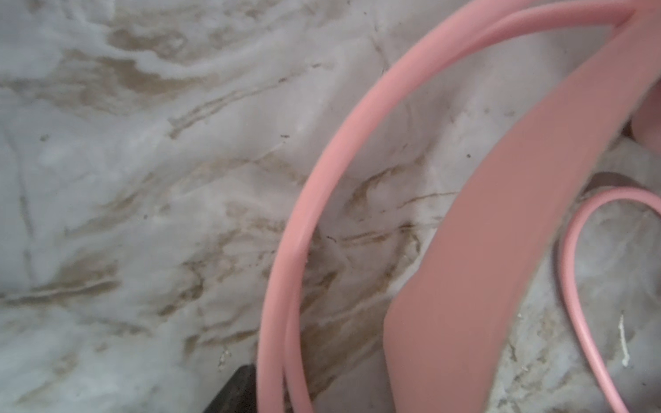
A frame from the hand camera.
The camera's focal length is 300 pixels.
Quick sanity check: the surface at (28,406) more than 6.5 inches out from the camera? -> Nope.
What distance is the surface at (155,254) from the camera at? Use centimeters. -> Approximately 9.7 centimeters.
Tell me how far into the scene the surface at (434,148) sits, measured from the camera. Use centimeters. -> Approximately 10.5 centimeters.
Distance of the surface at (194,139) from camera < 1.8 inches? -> Nope.
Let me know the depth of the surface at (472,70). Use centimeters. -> Approximately 10.7 centimeters.
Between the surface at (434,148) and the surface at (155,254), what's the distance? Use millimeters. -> Approximately 99 millimeters.
